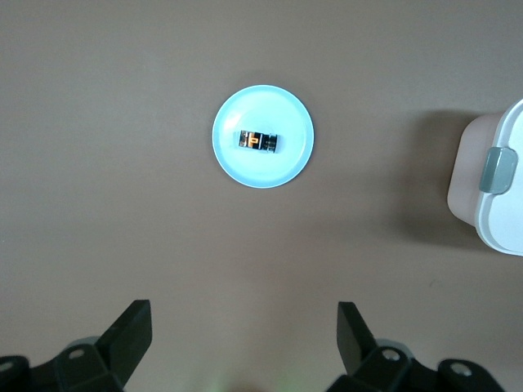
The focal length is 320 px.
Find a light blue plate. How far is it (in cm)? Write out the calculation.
Position in the image: (265, 109)
Edge pixels: (263, 85), (263, 188)
Span in pixels = 188 - 85 = 103 px
Physical span ≈ 18.6 cm
Distance = focal length × physical span / span in pixels = 320 × 18.6 / 103 = 57.8 cm
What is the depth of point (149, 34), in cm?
56.7
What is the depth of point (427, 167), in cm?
59.6
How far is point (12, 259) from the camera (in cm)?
65.1
